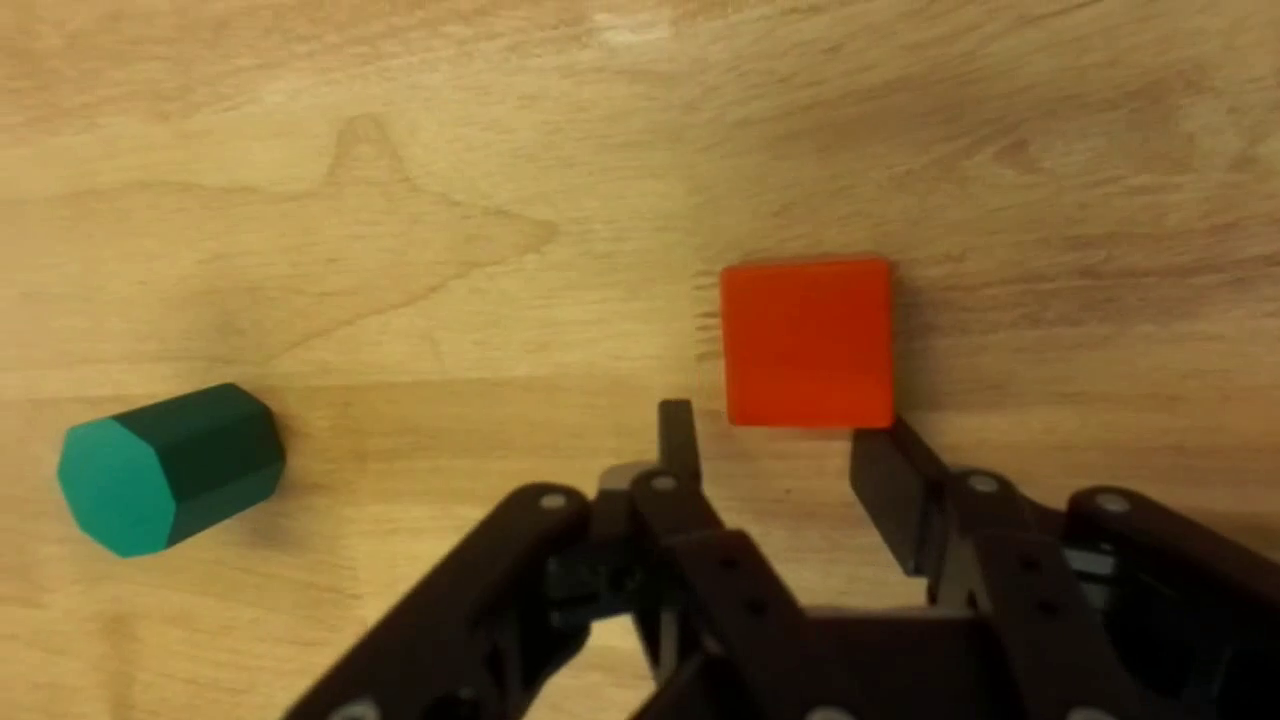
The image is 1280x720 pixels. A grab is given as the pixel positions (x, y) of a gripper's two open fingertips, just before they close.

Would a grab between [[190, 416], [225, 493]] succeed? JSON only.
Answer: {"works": false, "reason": "too_narrow"}

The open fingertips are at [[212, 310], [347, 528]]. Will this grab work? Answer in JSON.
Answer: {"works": false, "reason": "slips"}

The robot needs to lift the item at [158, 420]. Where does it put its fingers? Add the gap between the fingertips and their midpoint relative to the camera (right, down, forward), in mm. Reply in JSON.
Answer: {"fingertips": [[165, 359], [249, 547]], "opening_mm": 60, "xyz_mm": [-127, 26, 214]}

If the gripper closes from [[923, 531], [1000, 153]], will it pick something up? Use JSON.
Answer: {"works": false, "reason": "misses"}

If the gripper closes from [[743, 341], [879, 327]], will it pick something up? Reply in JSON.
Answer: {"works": false, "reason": "too_narrow"}

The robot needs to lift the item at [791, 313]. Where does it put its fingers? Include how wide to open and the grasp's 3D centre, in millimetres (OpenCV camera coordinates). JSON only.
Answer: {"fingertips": [[685, 341], [946, 326]], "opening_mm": 58, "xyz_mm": [38, -7, 166]}

